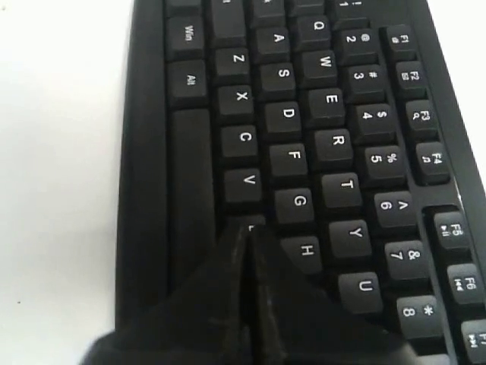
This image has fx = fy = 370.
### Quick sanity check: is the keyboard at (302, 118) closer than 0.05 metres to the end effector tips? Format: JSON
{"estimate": false}

